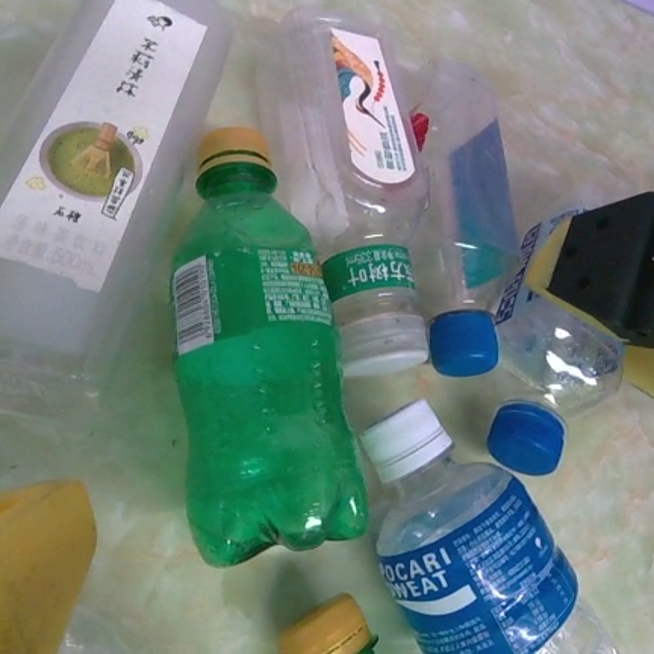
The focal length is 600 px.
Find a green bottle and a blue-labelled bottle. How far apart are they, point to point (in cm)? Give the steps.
Green bottle: pixel (259, 397), depth: about 19.0 cm
Blue-labelled bottle: pixel (479, 571), depth: about 19.5 cm
Offset in the image plane: about 9.2 cm
Depth offset = 19.5 - 19.0 = 0.5 cm
Distance = sqrt(offset in the image plane^2 + depth offset^2) = sqrt(9.2^2 + 0.5^2) = 9.2 cm
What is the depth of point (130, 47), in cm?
21.2
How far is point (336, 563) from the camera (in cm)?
23.3
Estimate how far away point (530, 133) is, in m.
0.42
